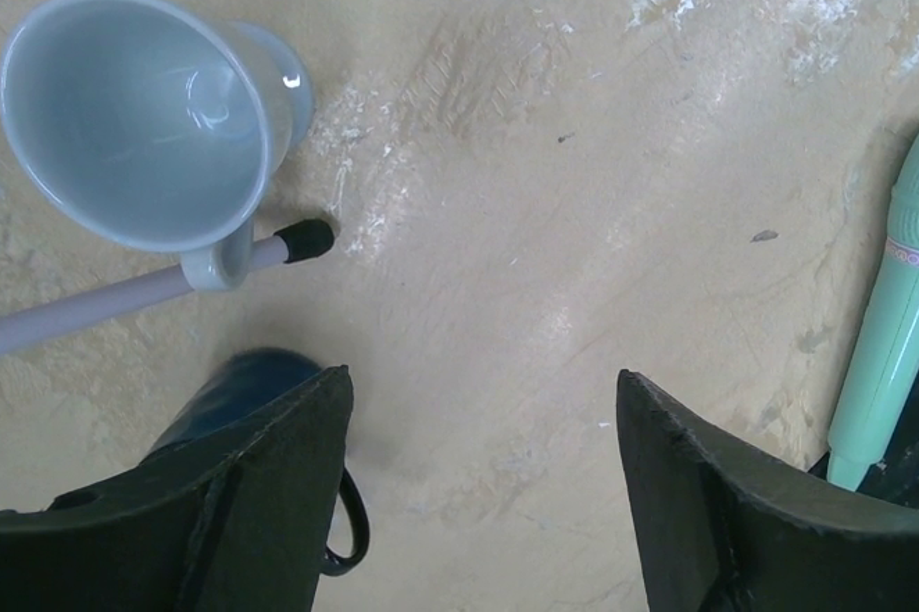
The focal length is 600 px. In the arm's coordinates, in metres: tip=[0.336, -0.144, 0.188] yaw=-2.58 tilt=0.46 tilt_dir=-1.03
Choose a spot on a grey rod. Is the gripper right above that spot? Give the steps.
Grey rod: at (2, 335)
Going straight down, the gripper lands at: (493, 206)
Gap right in the image ≈ -0.175 m
Gap up in the image ≈ -0.020 m
Image right, in the arm's axes = (cos(yaw), sin(yaw)) = (cos(-2.58), sin(-2.58)) = (-0.846, -0.533)
Image up, in the arm's axes = (-sin(yaw), cos(yaw)) = (0.533, -0.846)
Move = gap right × image right + gap up × image up = -0.175 × (-0.846, -0.533) + (-0.020) × (0.533, -0.846) = (0.137, 0.110) m
Target = tip + move = (0.336, -0.144) + (0.137, 0.110) = (0.473, -0.034) m
Length of the move = √(0.137² + 0.110²) = 0.176 m
Lined up (within 0.02 m)? 0.176 ≥ 0.02, so no
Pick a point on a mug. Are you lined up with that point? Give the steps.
Mug: at (157, 99)
Going straight down, the gripper lands at: (493, 206)
Gap right in the image ≈ -0.134 m
Gap up in the image ≈ 0.057 m
Image right, in the arm's axes = (cos(yaw), sin(yaw)) = (cos(-2.58), sin(-2.58)) = (-0.846, -0.533)
Image up, in the arm's axes = (-sin(yaw), cos(yaw)) = (0.533, -0.846)
Move = gap right × image right + gap up × image up = -0.134 × (-0.846, -0.533) + 0.057 × (0.533, -0.846) = (0.144, 0.023) m
Target = tip + move = (0.336, -0.144) + (0.144, 0.023) = (0.480, -0.121) m
Length of the move = √(0.144² + 0.023²) = 0.146 m
Lined up (within 0.02 m)? 0.146 ≥ 0.02, so no
